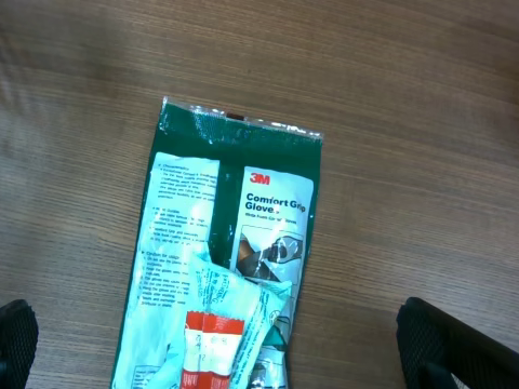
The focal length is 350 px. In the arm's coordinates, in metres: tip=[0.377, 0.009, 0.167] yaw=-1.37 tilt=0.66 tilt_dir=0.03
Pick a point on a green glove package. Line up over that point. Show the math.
Green glove package: pixel (229, 203)
Spot straight below the gripper: (192, 286)
Error right in the picture: about 0.029 m
Error up in the picture: about 0.061 m
Picture right, in the arm's axes = (cos(yaw), sin(yaw)) = (cos(-1.37), sin(-1.37)) = (0.199, -0.980)
Picture up, in the arm's axes = (-sin(yaw), cos(yaw)) = (0.980, 0.199)
Move = error right * picture right + error up * picture up = 0.029 * (0.199, -0.980) + 0.061 * (0.980, 0.199) = (0.066, -0.016) m
Goal = tip + move = (0.377, 0.009) + (0.066, -0.016) = (0.443, -0.007) m
Distance to move = sqrt(0.066^2 + (-0.016)^2) = 0.068 m
Lined up before the move (within 0.02 m)? 0.068 >= 0.02, so no
